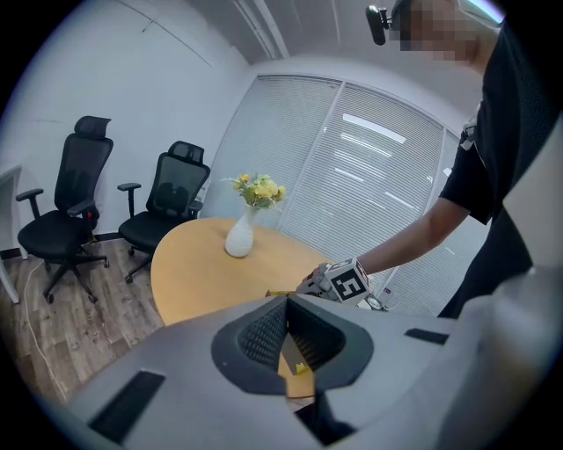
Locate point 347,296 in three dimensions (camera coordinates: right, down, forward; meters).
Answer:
(0.128, 0.137, 0.229)

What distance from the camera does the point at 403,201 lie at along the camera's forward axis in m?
0.859

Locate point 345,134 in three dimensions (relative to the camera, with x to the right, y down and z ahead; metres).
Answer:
(0.543, -0.818, 0.958)

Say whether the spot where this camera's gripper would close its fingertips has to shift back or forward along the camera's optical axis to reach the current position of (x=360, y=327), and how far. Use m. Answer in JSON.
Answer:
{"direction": "back", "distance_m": 0.060}

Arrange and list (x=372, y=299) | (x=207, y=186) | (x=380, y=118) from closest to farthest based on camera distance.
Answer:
(x=372, y=299) → (x=380, y=118) → (x=207, y=186)

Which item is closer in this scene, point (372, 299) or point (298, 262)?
point (372, 299)

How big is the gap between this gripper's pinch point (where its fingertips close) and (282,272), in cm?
45.1

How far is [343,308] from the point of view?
77mm

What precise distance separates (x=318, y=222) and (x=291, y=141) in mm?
809

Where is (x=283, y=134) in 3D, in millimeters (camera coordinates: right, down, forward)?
(6, -913, 1138)

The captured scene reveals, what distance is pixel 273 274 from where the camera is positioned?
494 mm

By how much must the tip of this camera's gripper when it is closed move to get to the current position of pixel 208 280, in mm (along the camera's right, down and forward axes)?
(-214, 94, 213)

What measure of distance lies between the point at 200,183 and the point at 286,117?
107.4 centimetres

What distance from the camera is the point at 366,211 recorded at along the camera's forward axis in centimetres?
97.6

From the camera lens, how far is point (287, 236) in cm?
105.0

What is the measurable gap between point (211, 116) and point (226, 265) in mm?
1719

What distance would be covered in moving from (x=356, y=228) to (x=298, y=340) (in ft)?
3.614

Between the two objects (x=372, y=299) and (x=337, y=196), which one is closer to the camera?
(x=372, y=299)

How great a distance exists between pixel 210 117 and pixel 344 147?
58.67 inches

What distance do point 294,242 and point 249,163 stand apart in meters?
0.945

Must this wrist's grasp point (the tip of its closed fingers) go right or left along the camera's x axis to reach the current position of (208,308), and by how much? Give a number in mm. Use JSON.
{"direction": "left", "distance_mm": 176}

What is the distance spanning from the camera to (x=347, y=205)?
102.1 cm

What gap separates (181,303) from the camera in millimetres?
223

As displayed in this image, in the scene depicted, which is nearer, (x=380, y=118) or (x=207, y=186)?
(x=380, y=118)

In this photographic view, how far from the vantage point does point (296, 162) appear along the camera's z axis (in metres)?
1.126

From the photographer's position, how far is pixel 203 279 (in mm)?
318

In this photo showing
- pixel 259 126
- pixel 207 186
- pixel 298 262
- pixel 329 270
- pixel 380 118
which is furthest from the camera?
pixel 207 186
